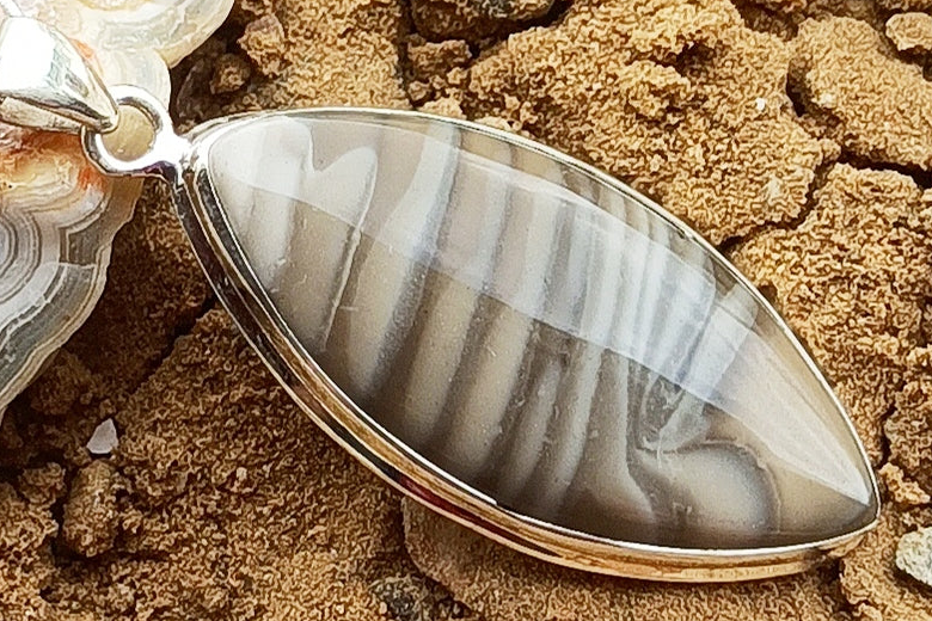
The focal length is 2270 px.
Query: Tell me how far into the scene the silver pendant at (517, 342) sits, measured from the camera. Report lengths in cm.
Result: 13.2 cm
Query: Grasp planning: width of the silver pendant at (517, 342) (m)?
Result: 0.022 m
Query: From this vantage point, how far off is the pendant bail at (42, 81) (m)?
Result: 0.128 m
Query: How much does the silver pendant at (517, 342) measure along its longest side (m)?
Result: 0.050 m
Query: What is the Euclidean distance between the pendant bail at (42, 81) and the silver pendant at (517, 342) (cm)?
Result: 3.1 cm
